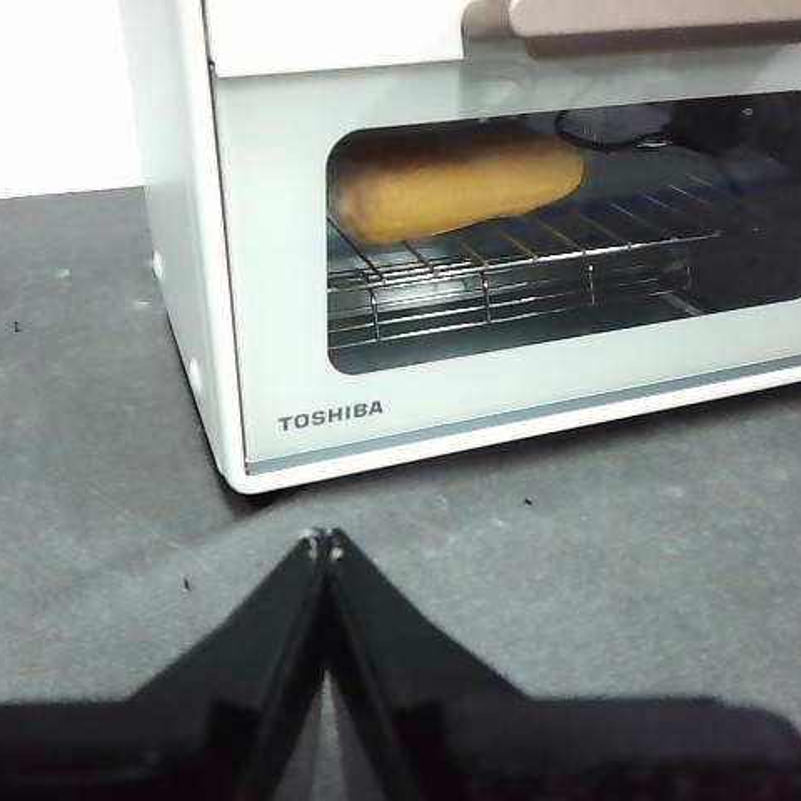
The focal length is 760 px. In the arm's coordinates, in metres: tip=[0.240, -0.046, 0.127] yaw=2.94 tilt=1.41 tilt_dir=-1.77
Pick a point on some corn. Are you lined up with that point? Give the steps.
Corn: pixel (454, 186)
Where the gripper would land if it went straight down: below the image
Gap right in the image ≈ 0.047 m
Gap up in the image ≈ 0.194 m
Image right, in the arm's axes = (cos(yaw), sin(yaw)) = (cos(2.94), sin(2.94)) = (-0.980, 0.200)
Image up, in the arm's axes = (-sin(yaw), cos(yaw)) = (-0.200, -0.980)
Move = gap right × image right + gap up × image up = 0.047 × (-0.980, 0.200) + 0.194 × (-0.200, -0.980) = (-0.085, -0.181) m
Goal = tip + move = (0.240, -0.046) + (-0.085, -0.181) = (0.155, -0.227) m
Distance to move = √((-0.085)² + (-0.181)²) = 0.200 m
Lined up (within 0.02 m)? 0.200 ≥ 0.02, so no
